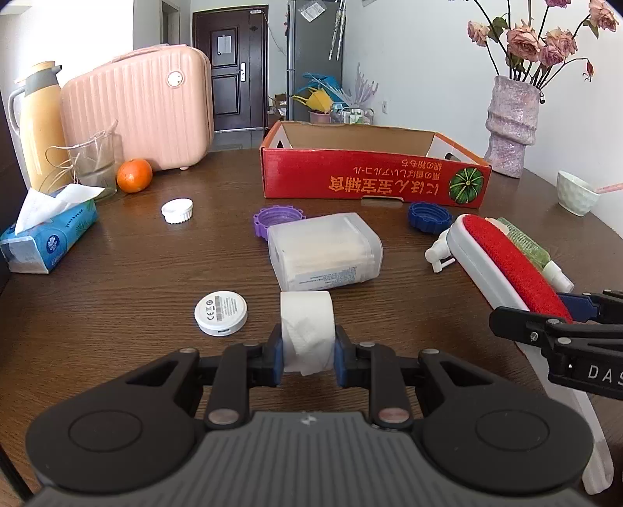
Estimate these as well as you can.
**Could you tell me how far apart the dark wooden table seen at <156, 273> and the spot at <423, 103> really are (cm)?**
148.0 cm.

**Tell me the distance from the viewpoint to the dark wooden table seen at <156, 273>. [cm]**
25.2 cm.

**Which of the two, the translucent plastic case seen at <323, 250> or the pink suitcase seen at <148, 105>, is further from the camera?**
The pink suitcase.

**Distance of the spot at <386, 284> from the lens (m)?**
0.248 m.

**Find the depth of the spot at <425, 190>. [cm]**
37.2 cm.

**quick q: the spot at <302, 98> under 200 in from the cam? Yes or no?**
Yes.

